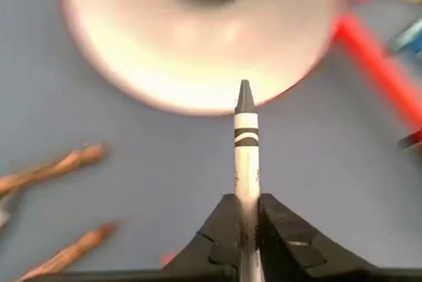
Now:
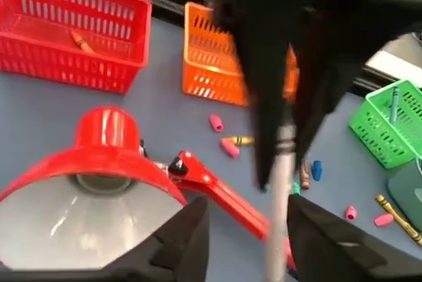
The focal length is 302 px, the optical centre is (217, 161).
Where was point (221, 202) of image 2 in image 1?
[345, 44]
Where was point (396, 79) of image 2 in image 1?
out of view
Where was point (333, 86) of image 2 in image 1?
moved
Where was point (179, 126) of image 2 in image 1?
out of view
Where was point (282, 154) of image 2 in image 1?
moved
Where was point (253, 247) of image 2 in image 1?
[369, 115]
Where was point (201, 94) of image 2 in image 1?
out of view
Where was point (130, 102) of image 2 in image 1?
out of view
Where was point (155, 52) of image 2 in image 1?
out of view
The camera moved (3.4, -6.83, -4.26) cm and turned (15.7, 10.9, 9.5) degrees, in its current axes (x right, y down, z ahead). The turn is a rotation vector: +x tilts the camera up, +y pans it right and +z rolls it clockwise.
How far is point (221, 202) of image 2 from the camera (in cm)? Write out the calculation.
Match in image 1: (345, 44)
Lens distortion: small
Corrected for the turn = (345, 44) rotated by (-15.7, -10.9, -9.5) degrees = (264, 123)
Parallax in y = 123 - 202 = -79 px
Pixels from centre = 123 - 161 = -38 px
Depth = (focal length × move down - pixels from centre × move ahead) / parallax = (302 × (-6.83) - (-38) × (-4.26)) / (-79) = (-2062.66 - 161.88) / (-79) = -2224.54 / (-79) = 28.2 cm
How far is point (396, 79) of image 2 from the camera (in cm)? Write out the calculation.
Match in image 1: out of view, so can't triangulate
Depth ≈ 57.7 cm
